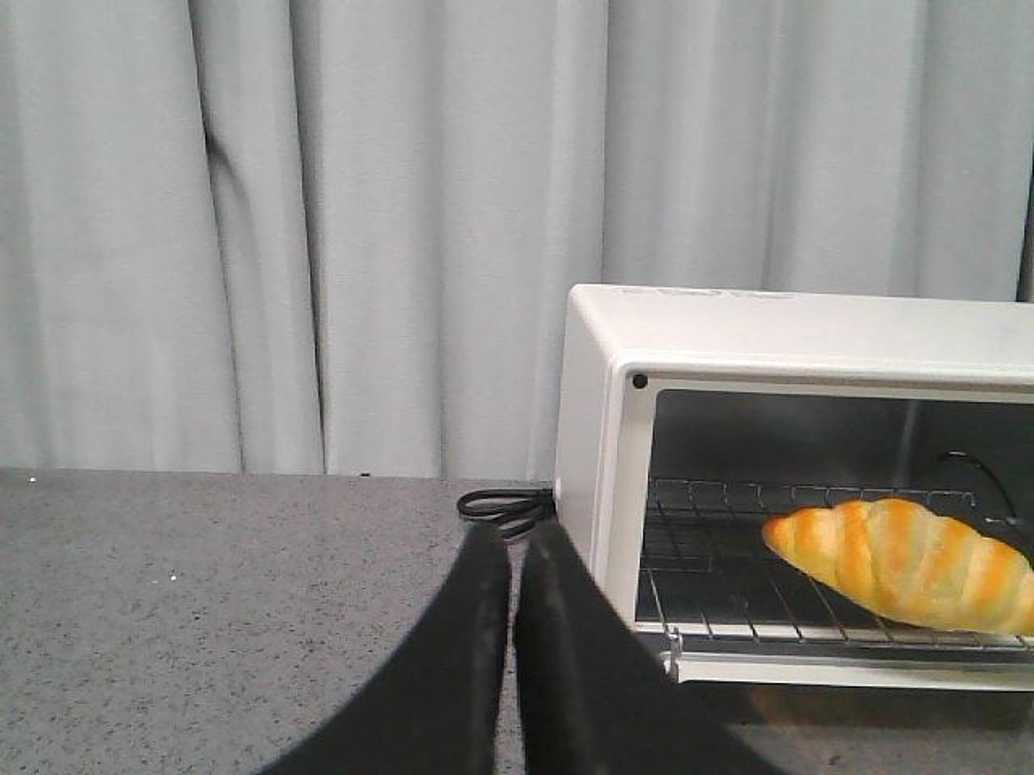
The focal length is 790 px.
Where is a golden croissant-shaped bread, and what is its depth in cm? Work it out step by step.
Pixel: (913, 565)
Edges: (888, 618), (917, 503)
Size in the image = √((917 - 888)² + (618 - 503)²) = 119 px
Actual size ≈ 6.2 cm
Depth = focal length × actual size / size in the image = 790 × 6.2 / 119 = 41.2 cm
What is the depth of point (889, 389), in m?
0.404
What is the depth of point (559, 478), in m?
0.591
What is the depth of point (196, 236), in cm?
66.4
